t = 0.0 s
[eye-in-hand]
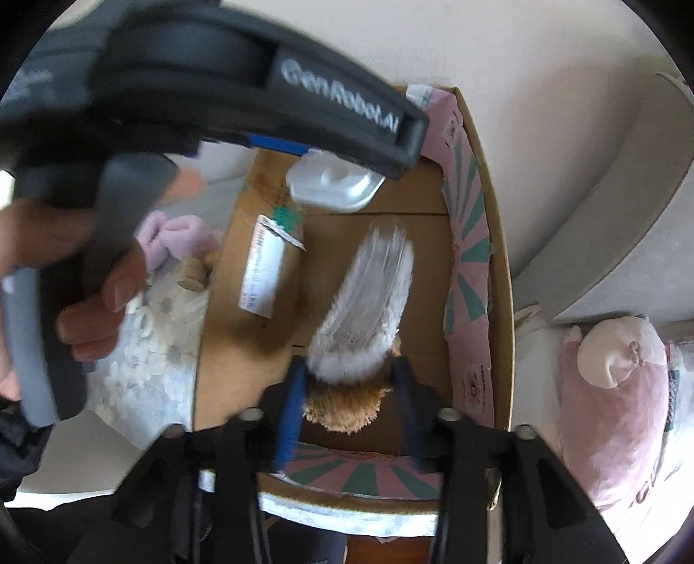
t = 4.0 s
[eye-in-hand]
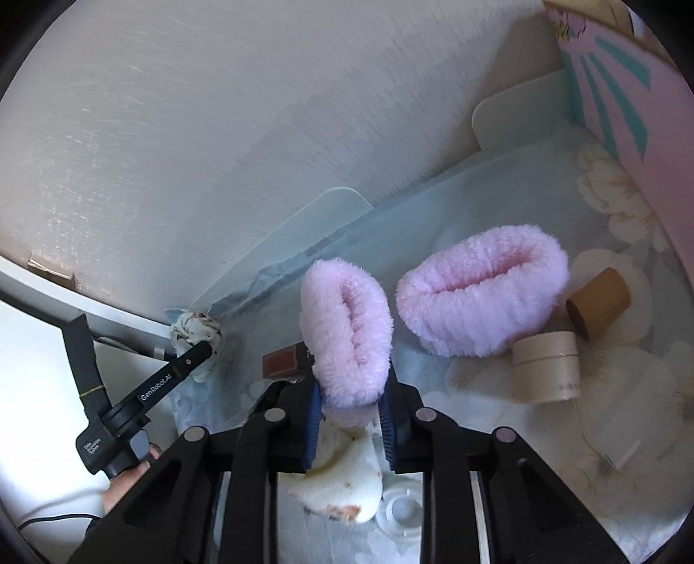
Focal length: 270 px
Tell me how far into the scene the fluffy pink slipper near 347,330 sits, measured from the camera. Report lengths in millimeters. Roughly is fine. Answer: 99 millimetres
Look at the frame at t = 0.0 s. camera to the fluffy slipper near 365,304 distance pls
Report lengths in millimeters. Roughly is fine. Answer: 127 millimetres
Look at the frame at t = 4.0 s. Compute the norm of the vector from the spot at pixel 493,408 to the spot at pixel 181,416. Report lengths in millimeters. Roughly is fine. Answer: 317 millimetres
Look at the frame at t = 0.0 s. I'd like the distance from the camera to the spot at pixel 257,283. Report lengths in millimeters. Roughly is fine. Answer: 176 millimetres
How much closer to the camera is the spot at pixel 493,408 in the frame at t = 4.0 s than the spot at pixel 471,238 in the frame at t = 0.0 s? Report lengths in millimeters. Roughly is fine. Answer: 53 millimetres
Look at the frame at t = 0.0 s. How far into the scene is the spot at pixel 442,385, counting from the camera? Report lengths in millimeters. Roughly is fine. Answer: 183 millimetres
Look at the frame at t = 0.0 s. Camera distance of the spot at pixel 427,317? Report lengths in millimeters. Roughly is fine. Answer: 205 millimetres
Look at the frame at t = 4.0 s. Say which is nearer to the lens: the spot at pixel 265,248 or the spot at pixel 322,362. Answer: the spot at pixel 322,362
